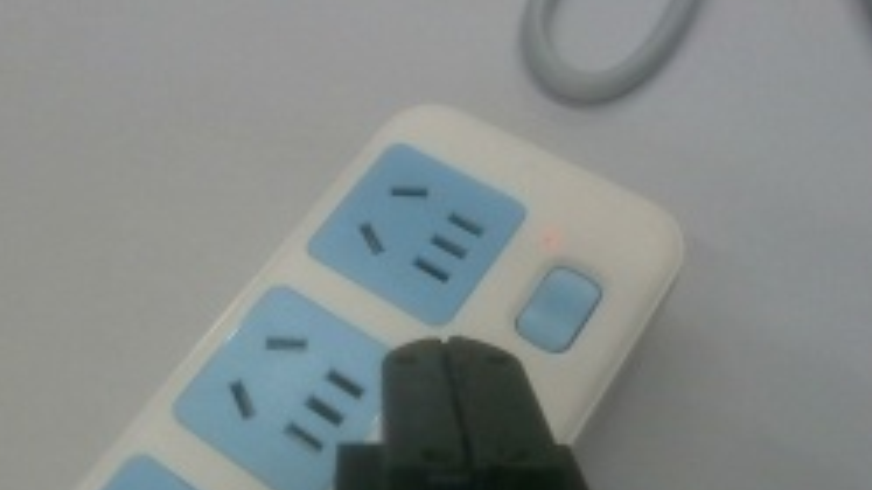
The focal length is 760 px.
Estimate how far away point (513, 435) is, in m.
0.084
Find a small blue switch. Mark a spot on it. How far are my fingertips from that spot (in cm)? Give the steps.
Where the fingertips would meet: at (437, 394), depth ~ 11.2 cm
Small blue switch: at (558, 306), depth ~ 14.6 cm
Forward = object depth - fingertip depth = 14.6 - 11.2 = 3.4 cm
Right of the fingertips ~ 2.6 cm
Down from the fingertips ~ -1.5 cm
Distance = sqrt(forward**2 + right**2 + down**2) = sqrt(3.4**2 + 2.6**2 + (-1.5)**2) = 4.5 cm
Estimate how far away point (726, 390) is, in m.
0.168
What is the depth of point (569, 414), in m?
0.137
